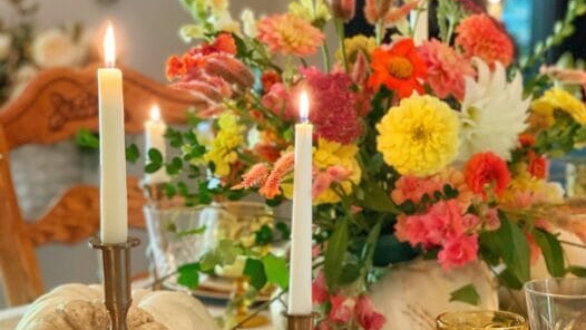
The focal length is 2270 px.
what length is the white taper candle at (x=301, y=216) 21cm.
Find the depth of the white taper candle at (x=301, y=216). 210cm.
